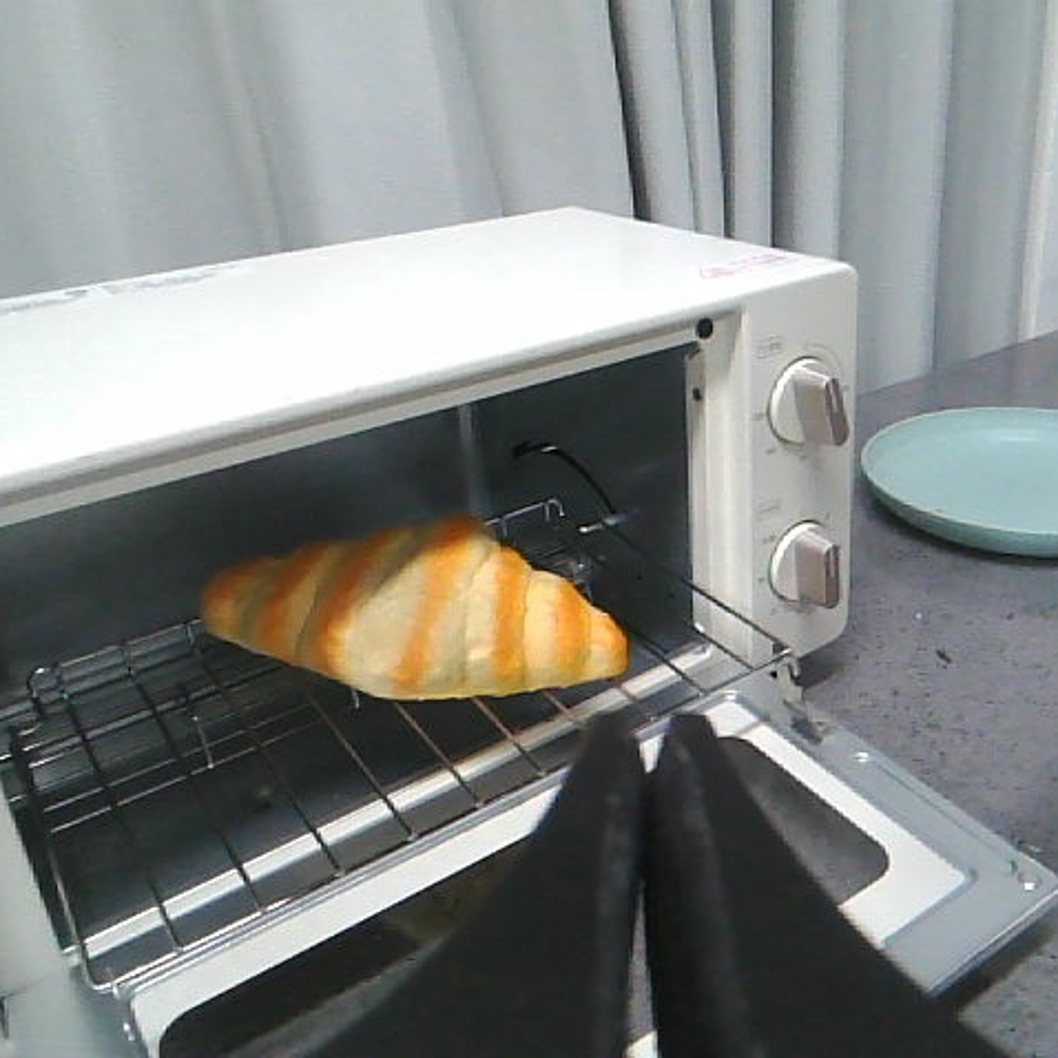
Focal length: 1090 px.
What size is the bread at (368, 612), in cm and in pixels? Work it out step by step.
Real size ≈ 14.9 cm
Opposite edges: (205, 622), (582, 599)
Apparent size = sqrt((582 - 205)^2 + (622 - 599)^2) = 378 px
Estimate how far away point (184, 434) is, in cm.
30.5
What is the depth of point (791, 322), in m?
0.42
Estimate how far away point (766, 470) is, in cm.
43.9
